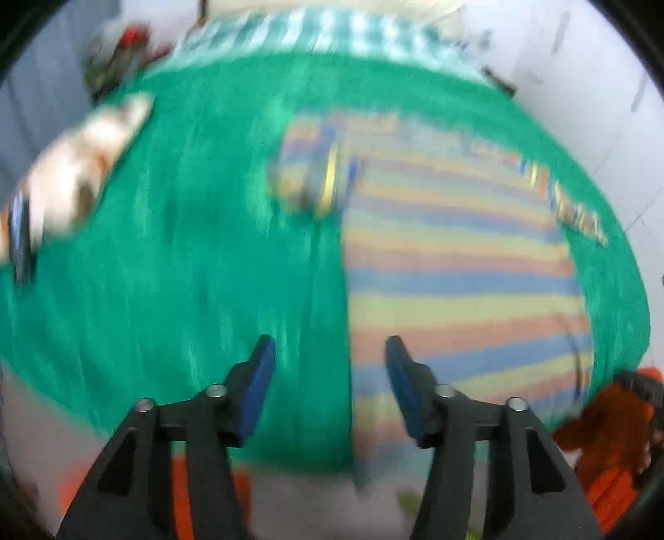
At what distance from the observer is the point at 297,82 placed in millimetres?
515

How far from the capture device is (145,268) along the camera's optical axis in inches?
9.54

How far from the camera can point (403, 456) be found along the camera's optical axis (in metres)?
0.18

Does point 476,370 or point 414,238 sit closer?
point 476,370

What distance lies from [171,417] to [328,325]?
177 mm

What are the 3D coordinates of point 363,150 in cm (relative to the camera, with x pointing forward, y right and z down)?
(35.6, 5.3, -18.9)

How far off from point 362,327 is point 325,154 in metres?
0.25

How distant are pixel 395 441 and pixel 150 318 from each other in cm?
26.5

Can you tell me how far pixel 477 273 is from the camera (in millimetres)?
272

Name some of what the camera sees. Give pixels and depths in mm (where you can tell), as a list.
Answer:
- striped shirt (456,258): 278 mm
- checked teal cloth (315,33)
- green cloth (186,249): 259 mm

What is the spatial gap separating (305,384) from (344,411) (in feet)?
0.14

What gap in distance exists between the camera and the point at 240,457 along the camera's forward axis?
0.17 metres

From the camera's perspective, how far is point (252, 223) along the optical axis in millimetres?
281

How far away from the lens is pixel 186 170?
32.4 centimetres

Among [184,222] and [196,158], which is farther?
[196,158]

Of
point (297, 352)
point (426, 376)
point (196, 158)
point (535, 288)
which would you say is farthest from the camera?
point (196, 158)

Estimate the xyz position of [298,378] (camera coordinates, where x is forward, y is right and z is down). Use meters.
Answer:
(0.207, -0.026, 0.090)

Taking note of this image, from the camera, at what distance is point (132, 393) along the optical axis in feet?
0.58
